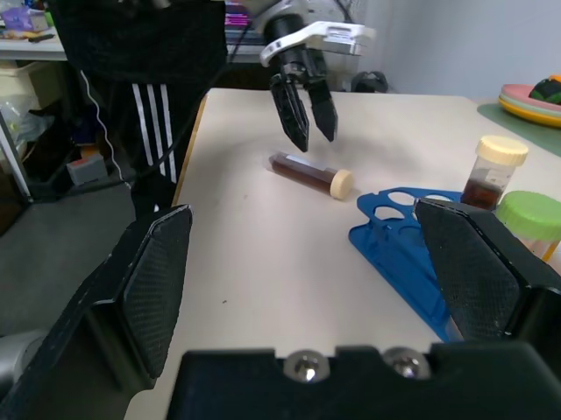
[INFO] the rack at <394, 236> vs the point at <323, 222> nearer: rack at <394, 236>
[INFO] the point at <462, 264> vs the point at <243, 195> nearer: point at <462, 264>
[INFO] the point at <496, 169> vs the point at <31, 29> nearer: point at <496, 169>
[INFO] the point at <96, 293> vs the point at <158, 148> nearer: point at <96, 293>
